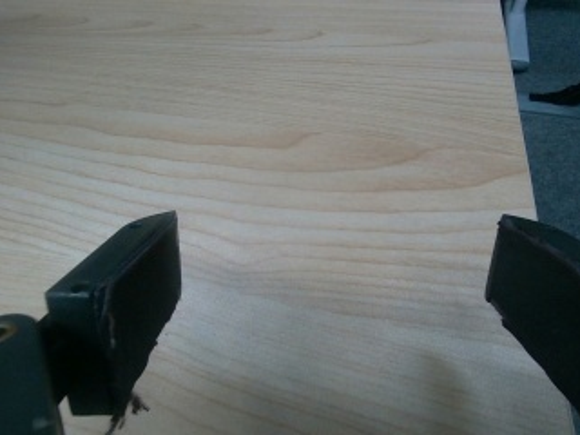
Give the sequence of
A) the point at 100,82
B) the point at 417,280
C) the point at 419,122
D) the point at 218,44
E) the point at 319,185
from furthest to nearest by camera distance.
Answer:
1. the point at 218,44
2. the point at 100,82
3. the point at 419,122
4. the point at 319,185
5. the point at 417,280

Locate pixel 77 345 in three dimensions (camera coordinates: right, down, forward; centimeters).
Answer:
(-3.5, 2.1, 6.5)

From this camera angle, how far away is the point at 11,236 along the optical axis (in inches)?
6.06

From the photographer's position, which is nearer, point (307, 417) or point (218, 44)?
point (307, 417)

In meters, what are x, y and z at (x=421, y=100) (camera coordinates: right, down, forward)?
(0.065, -0.058, 0.193)

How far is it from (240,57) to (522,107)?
117.3 centimetres

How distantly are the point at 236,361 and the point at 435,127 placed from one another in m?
0.133

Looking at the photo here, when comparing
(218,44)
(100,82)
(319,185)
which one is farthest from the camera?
(218,44)

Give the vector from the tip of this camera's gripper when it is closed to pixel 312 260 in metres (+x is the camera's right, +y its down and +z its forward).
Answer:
(-0.002, 0.006, 0.026)

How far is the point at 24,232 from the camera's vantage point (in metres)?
0.155

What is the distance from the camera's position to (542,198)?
926mm

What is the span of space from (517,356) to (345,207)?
7.4 cm

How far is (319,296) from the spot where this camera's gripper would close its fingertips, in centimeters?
2.4

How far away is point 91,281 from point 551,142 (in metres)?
1.239

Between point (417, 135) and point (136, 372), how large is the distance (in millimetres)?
150

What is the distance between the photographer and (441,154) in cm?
16.8

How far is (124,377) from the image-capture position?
70mm

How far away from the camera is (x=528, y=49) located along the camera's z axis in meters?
1.326

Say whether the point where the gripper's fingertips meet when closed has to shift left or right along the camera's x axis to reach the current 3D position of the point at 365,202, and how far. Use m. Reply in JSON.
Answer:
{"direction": "right", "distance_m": 0.019}

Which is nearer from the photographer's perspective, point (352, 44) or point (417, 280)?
point (417, 280)

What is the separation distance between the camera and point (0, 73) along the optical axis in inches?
9.27

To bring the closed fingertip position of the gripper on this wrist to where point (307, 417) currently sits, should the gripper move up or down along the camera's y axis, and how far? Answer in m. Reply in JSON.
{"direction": "down", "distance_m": 0.046}

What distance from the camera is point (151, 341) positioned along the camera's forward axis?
0.082m

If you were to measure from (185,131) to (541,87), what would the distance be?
1334mm

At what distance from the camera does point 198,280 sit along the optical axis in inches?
5.37

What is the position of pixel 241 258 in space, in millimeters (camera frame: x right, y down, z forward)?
(-17, 15, 141)

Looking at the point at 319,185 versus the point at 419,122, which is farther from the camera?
the point at 419,122
